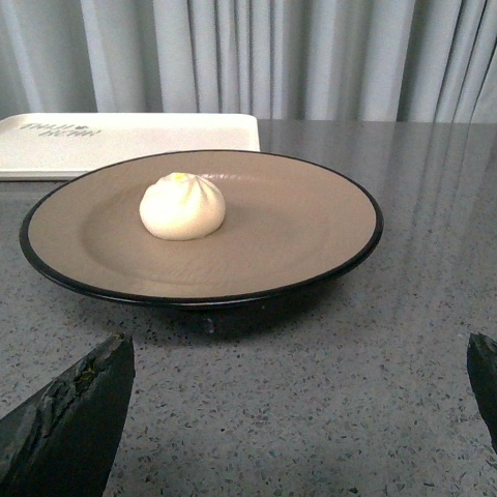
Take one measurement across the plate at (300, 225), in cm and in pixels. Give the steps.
Real size ≈ 20.5 cm
Edges: (21, 229), (381, 229)
Size in pixels = 381 - 21 = 360 px
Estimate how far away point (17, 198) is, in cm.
39.4
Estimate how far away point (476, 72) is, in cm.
64.0
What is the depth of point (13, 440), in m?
0.065
